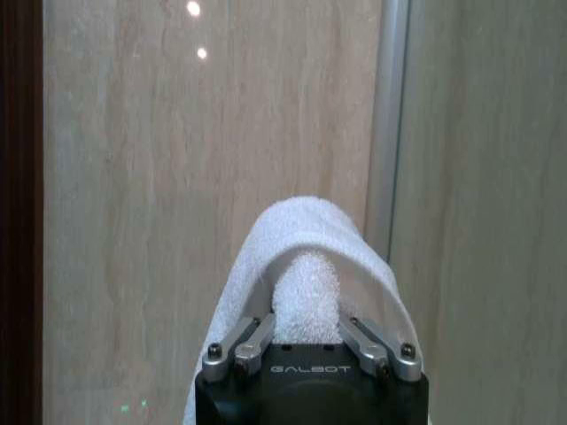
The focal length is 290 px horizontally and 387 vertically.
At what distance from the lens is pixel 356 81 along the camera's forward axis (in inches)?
19.99

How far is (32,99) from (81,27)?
10.1 centimetres

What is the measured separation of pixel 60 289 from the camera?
1.377 ft

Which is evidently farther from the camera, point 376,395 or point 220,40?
point 220,40

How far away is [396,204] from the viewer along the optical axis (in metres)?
0.49

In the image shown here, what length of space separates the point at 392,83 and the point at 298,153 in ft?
0.60

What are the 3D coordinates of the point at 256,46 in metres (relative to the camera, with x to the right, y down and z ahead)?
(-0.049, -0.206, 0.461)

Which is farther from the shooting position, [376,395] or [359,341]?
[359,341]

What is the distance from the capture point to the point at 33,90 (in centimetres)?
37.6

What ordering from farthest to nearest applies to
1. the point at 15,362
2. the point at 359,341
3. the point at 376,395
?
the point at 15,362 → the point at 359,341 → the point at 376,395

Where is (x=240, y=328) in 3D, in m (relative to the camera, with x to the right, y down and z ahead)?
(-0.024, 0.044, 0.148)

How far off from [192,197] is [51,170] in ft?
0.64

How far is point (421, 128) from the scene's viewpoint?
45.9 centimetres

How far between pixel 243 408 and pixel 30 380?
1.541 feet

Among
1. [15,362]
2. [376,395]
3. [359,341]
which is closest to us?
[376,395]

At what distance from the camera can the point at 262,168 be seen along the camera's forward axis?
479 millimetres

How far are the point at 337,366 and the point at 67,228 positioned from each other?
0.45 m

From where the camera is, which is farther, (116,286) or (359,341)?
(116,286)

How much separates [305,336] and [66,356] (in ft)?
1.49

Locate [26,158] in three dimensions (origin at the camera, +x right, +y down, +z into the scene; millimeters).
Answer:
(-348, -58, 379)

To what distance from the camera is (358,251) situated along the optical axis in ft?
0.57

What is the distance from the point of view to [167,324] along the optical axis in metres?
0.46

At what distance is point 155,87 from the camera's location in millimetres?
430
